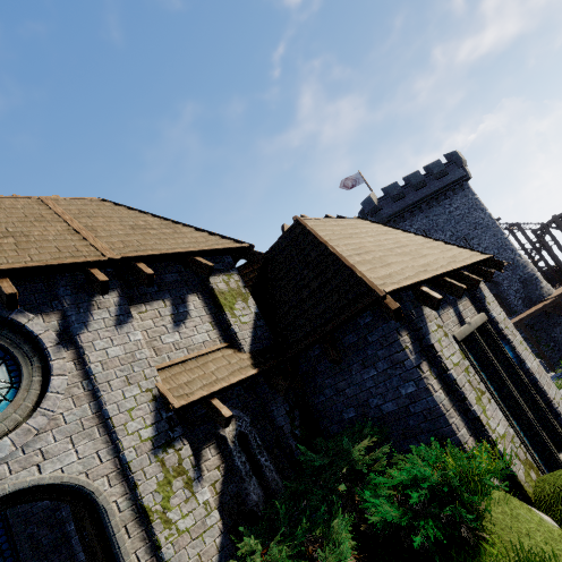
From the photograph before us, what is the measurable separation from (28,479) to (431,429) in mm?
6191

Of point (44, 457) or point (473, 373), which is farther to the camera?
point (473, 373)

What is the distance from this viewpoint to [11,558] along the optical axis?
28.2 feet

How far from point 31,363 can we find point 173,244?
360 centimetres

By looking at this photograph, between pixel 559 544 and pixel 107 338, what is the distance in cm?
757

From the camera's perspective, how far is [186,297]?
26.5 ft

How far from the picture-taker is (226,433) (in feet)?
22.1

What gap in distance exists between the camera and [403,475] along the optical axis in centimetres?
509

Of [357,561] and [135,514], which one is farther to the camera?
[135,514]

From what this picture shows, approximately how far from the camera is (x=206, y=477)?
6249 mm

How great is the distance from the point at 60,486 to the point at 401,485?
4.71 m

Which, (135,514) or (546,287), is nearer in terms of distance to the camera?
(135,514)

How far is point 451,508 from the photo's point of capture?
4.43 metres

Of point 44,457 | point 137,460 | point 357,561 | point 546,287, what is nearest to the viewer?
point 357,561

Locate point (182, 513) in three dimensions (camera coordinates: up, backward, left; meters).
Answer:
(-3.63, -5.56, 1.51)

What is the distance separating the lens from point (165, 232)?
352 inches

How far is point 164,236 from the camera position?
28.3ft

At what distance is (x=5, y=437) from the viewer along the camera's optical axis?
500cm

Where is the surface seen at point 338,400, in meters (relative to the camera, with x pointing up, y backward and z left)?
(-2.60, -7.69, -1.25)

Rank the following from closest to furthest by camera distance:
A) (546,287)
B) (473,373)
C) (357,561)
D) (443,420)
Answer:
(357,561), (443,420), (473,373), (546,287)

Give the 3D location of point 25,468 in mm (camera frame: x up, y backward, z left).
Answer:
(-2538, -4952, 3429)

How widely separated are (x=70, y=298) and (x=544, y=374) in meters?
11.3

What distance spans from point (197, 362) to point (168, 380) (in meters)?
0.78
